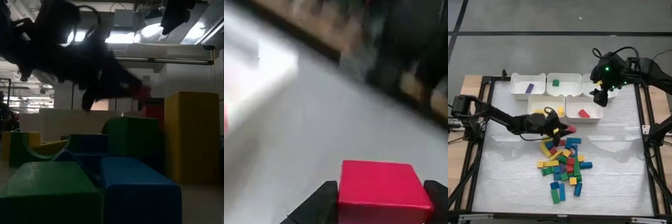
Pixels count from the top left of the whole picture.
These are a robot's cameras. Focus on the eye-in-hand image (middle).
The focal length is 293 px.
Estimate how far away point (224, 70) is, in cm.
28.4
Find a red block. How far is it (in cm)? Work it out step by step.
Pixel: (383, 194)
Edges: (339, 192), (428, 198)
Size in the image = √((428 - 339)² + (198 - 192)²) = 89 px
Physical size ≈ 2.8 cm
Distance from the camera = focal length · physical size / size in the image = 293 · 2.8 / 89 = 9.2 cm
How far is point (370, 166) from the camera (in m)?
0.113
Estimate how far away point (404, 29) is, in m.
0.441
